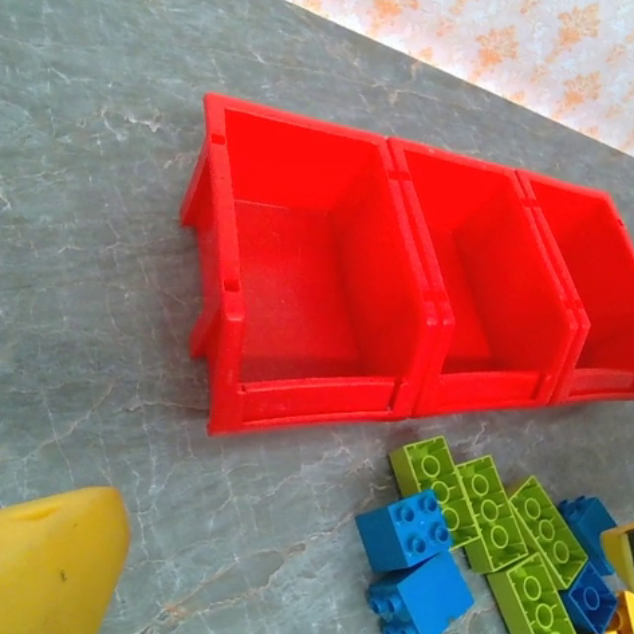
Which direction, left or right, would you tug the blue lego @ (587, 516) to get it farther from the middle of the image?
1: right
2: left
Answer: 1
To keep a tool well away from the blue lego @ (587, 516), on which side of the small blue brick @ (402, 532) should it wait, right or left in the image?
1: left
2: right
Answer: 1
